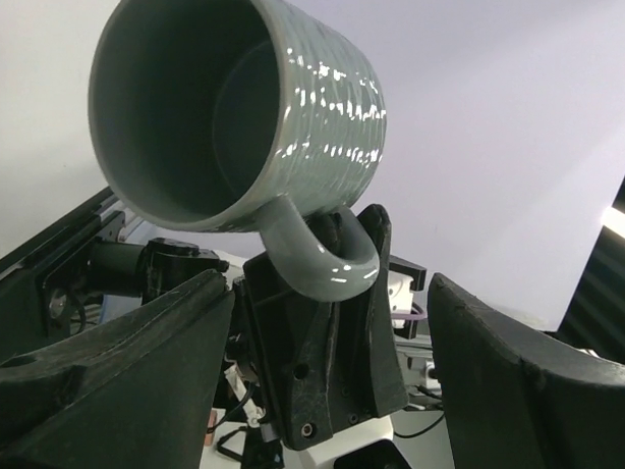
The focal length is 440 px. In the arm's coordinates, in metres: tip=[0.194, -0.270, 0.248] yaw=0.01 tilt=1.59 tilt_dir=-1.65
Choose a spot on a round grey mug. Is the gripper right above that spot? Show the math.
Round grey mug: at (237, 112)
Spot straight below the gripper: (326, 278)
Error right in the picture ≈ -0.016 m
Error up in the picture ≈ -0.091 m (measured parallel to the ground, though from here the point appears above the landing spot)
Picture right, in the arm's axes = (cos(yaw), sin(yaw)) = (cos(0.01), sin(0.01)) = (1.000, 0.010)
Picture up, in the arm's axes = (-sin(yaw), cos(yaw)) = (-0.010, 1.000)
Move = error right * picture right + error up * picture up = -0.016 * (1.000, 0.010) + (-0.091) * (-0.010, 1.000) = (-0.015, -0.091) m
New position = tip + move = (0.194, -0.270) + (-0.015, -0.091) = (0.179, -0.361) m
Length of the move = sqrt((-0.015)^2 + (-0.091)^2) = 0.092 m
Lined up (within 0.02 m)? 0.092 >= 0.02, so no
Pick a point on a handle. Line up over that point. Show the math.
Handle: at (327, 277)
Spot straight below the gripper: (326, 278)
Error right in the picture ≈ 0.012 m
Error up in the picture ≈ 0.007 m
Picture right, in the arm's axes = (cos(yaw), sin(yaw)) = (cos(0.01), sin(0.01)) = (1.000, 0.010)
Picture up, in the arm's axes = (-sin(yaw), cos(yaw)) = (-0.010, 1.000)
Move = error right * picture right + error up * picture up = 0.012 * (1.000, 0.010) + 0.007 * (-0.010, 1.000) = (0.012, 0.007) m
New position = tip + move = (0.194, -0.270) + (0.012, 0.007) = (0.206, -0.263) m
Length of the move = sqrt(0.012^2 + 0.007^2) = 0.014 m
Lined up to begin with (within 0.02 m)? 0.014 < 0.02, so yes
